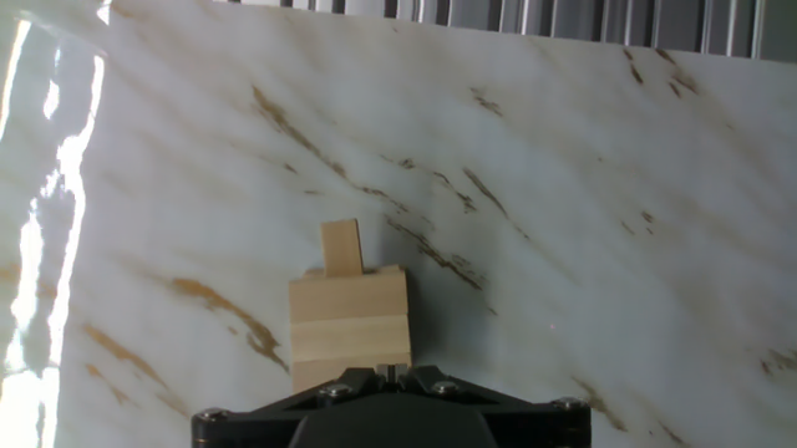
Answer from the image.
Point to the protruding block, then give the depth in inches. -> (341, 247), 14.5 in
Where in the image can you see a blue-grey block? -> I don't see the blue-grey block anywhere in the frame.
